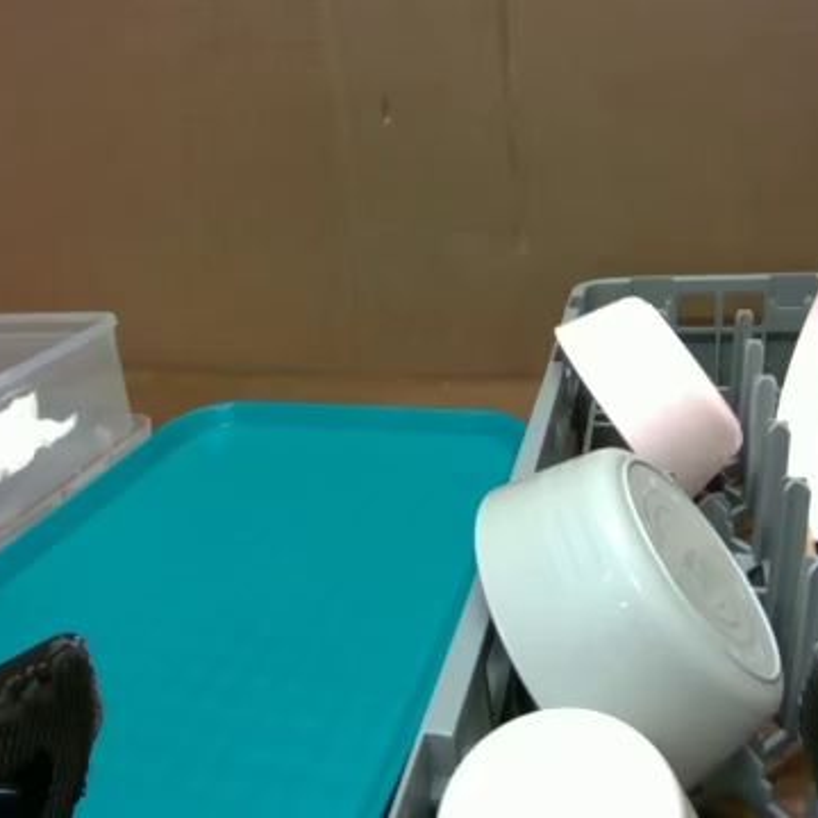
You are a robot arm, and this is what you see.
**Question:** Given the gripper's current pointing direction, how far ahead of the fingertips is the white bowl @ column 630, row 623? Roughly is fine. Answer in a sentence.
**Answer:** The along-axis distance from the fingertips to the white bowl @ column 630, row 623 works out to 0.09 m.

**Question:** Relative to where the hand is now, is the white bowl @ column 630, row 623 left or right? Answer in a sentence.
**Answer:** The side of the gripper that the white bowl @ column 630, row 623 is on is the right.

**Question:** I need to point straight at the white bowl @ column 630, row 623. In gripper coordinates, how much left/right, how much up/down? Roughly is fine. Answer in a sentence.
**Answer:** To center the white bowl @ column 630, row 623 on the tool axis, the gripper moves 0.05 m to the right and 0.07 m down.

